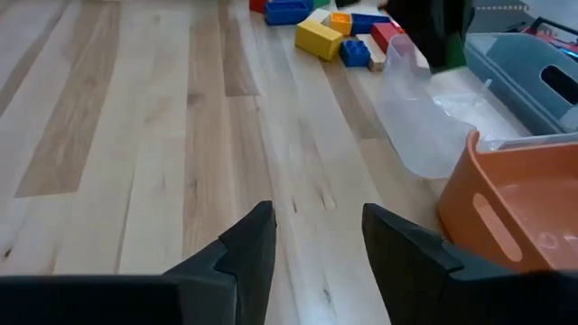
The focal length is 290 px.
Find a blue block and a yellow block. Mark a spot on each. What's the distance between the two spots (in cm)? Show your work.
Blue block: pixel (354, 52), depth ≈ 39.7 cm
Yellow block: pixel (318, 39), depth ≈ 40.2 cm
Difference in the image plane ≈ 5.3 cm
Depth difference = 40.2 - 39.7 = 0.5 cm
Straight-line distance = √(difference in the image plane² + depth difference²) = √(5.3² + 0.5²) = 5.3 cm
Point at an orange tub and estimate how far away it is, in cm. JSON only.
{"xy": [520, 236], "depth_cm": 17.3}
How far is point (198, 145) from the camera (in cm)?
29.0
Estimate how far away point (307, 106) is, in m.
0.345
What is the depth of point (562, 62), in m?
0.314
